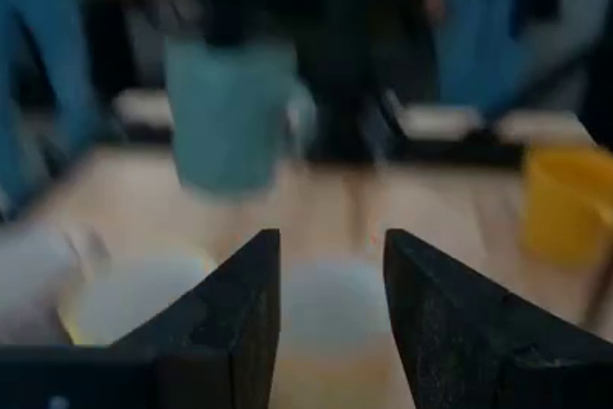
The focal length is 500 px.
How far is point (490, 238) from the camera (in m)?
0.54
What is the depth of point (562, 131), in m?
0.74
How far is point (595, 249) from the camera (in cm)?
48.7
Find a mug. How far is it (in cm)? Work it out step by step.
Location: (578, 179)
Endpoints: (575, 265), (580, 148)
Size in the image = sqrt((580 - 575)**2 + (265 - 148)**2) = 117 px
Physical size ~ 12.0 cm
Depth = focal length * physical size / size in the image = 500 * 12.0 / 117 = 51.3 cm
